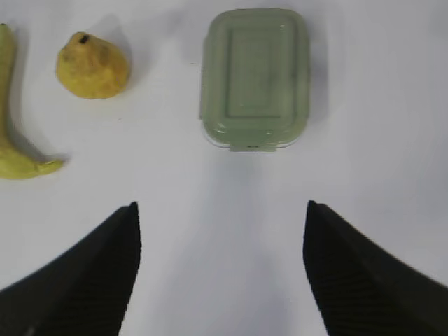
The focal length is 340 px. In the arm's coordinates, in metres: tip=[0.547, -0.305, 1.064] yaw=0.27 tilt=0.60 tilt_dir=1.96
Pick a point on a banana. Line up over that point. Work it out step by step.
Banana: at (10, 163)
Where the gripper would land: (236, 217)
Offset right in the picture ≈ -0.237 m
Offset up in the picture ≈ 0.059 m
Picture right, in the arm's axes = (cos(yaw), sin(yaw)) = (cos(0.27), sin(0.27)) = (0.964, 0.267)
Picture up, in the arm's axes = (-sin(yaw), cos(yaw)) = (-0.267, 0.964)
Move = offset right · picture right + offset up · picture up = -0.237 · (0.964, 0.267) + 0.059 · (-0.267, 0.964) = (-0.244, -0.006) m
New position = tip + move = (0.547, -0.305) + (-0.244, -0.006) = (0.303, -0.311) m
Length of the move = √((-0.244)² + (-0.006)²) = 0.244 m
Lined up already (within 0.02 m)? 0.244 ≥ 0.02, so no
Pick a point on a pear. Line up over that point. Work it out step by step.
Pear: at (93, 66)
Where the gripper would land: (236, 217)
Offset right in the picture ≈ -0.141 m
Offset up in the picture ≈ 0.151 m
Picture right, in the arm's axes = (cos(yaw), sin(yaw)) = (cos(0.27), sin(0.27)) = (0.964, 0.267)
Picture up, in the arm's axes = (-sin(yaw), cos(yaw)) = (-0.267, 0.964)
Move = offset right · picture right + offset up · picture up = -0.141 · (0.964, 0.267) + 0.151 · (-0.267, 0.964) = (-0.176, 0.108) m
New position = tip + move = (0.547, -0.305) + (-0.176, 0.108) = (0.371, -0.197) m
Length of the move = √((-0.176)² + 0.108²) = 0.206 m
Lined up already (within 0.02 m)? 0.206 ≥ 0.02, so no
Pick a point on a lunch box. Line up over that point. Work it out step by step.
Lunch box: at (253, 78)
Where the gripper would land: (236, 217)
Offset right in the picture ≈ 0.020 m
Offset up in the picture ≈ 0.135 m
Picture right, in the arm's axes = (cos(yaw), sin(yaw)) = (cos(0.27), sin(0.27)) = (0.964, 0.267)
Picture up, in the arm's axes = (-sin(yaw), cos(yaw)) = (-0.267, 0.964)
Move = offset right · picture right + offset up · picture up = 0.020 · (0.964, 0.267) + 0.135 · (-0.267, 0.964) = (-0.017, 0.135) m
New position = tip + move = (0.547, -0.305) + (-0.017, 0.135) = (0.530, -0.170) m
Length of the move = √((-0.017)² + 0.135²) = 0.136 m
Lined up already (within 0.02 m)? 0.136 ≥ 0.02, so no
